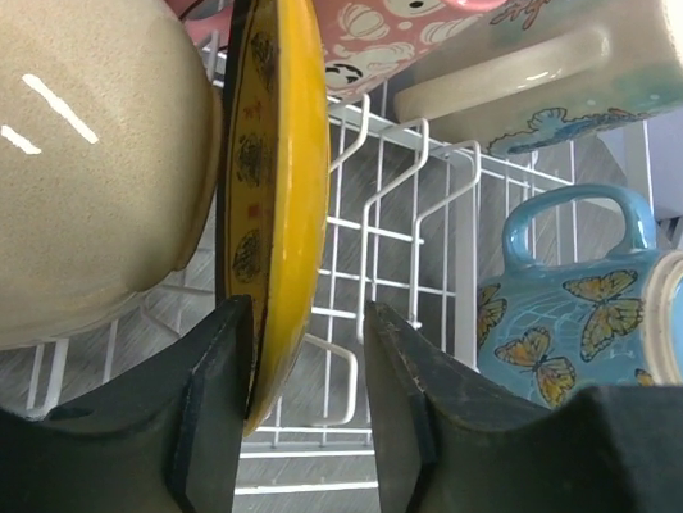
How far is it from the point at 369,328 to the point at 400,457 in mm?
44

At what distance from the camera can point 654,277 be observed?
0.248 metres

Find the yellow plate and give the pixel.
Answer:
(278, 127)

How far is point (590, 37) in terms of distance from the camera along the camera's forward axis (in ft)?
0.794

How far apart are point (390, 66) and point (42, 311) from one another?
0.181 m

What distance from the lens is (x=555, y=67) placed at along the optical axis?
250mm

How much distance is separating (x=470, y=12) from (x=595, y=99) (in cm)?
9.1

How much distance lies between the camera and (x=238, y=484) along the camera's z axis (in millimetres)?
286

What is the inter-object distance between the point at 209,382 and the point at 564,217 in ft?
1.419

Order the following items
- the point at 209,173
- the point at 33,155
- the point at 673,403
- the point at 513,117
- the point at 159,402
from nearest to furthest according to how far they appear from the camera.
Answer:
1. the point at 673,403
2. the point at 159,402
3. the point at 33,155
4. the point at 209,173
5. the point at 513,117

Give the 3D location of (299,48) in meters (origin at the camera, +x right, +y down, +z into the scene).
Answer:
(-0.009, -0.045, 0.118)

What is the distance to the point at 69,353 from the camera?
25.2 centimetres

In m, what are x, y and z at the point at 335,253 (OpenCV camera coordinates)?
(-0.004, -0.002, 0.299)

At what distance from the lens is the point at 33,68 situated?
10.2 centimetres

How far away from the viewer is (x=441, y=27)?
213 millimetres

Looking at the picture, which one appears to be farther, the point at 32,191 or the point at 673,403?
the point at 32,191

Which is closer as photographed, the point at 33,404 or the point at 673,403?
the point at 673,403

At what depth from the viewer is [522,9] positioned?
276 mm
